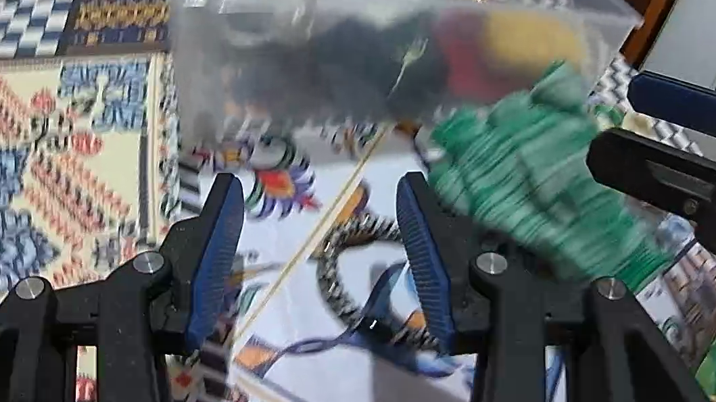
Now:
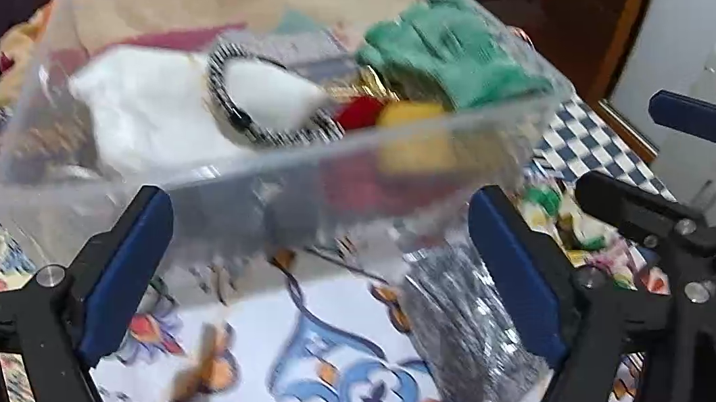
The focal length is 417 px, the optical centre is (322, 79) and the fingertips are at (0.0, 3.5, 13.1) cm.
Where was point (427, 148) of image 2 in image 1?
[534, 32]
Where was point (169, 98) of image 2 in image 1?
out of view
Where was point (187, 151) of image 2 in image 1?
out of view
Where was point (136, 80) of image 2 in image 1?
out of view
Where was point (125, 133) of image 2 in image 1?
out of view
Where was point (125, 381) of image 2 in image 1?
[256, 238]
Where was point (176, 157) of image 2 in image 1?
out of view
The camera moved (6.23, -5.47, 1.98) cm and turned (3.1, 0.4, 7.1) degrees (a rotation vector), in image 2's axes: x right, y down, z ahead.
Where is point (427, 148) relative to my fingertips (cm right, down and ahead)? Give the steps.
Match in image 1: (534, 32)
Lens distortion: too large to triangulate
Depth: about 16.1 cm
Right of the camera: about 4.2 cm
Down from the camera: about 2.8 cm
From the fingertips = (right, down, depth) - fingertips = (4.2, 2.8, 16.1) - (0.0, 3.5, 13.1) = (4.2, -0.7, 3.0) cm
Is that point where the fingertips would close? no
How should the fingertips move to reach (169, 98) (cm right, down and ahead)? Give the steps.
Match in image 1: out of view, so can't triangulate
Depth: about 17.8 cm
Right of the camera: about -6.9 cm
Down from the camera: about 0.9 cm
From the fingertips = (right, down, depth) - fingertips = (-6.9, 0.9, 17.8) - (0.0, 3.5, 13.1) = (-6.9, -2.6, 4.7) cm
Is that point where the fingertips would close? no
